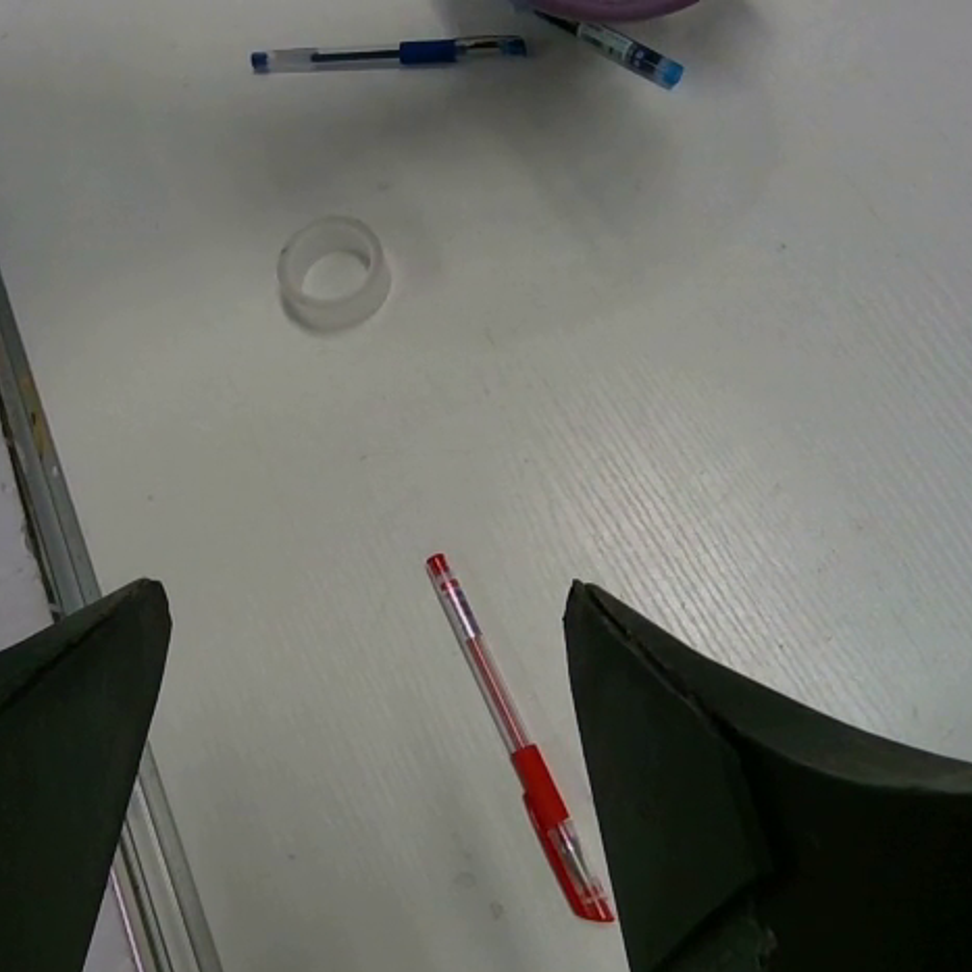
**Question:** Any idea how wide the tape roll at (338, 234) is?
(A) 2 inches
(B) 3 inches
(C) 6 inches
**Answer:** (A)

**Question:** Which is at a greater distance from the camera, the tape roll at (338, 234) or the red pen at (550, 816)?
(A) the red pen
(B) the tape roll
**Answer:** (B)

**Question:** Please estimate how far the red pen at (550, 816) lies from the tape roll at (338, 234).
(A) 11 inches
(B) 19 inches
**Answer:** (A)

**Question:** camera to the blue pen at (444, 50) distance pls
(A) 4 inches
(B) 36 inches
(C) 8 inches
(D) 17 inches
**Answer:** (D)

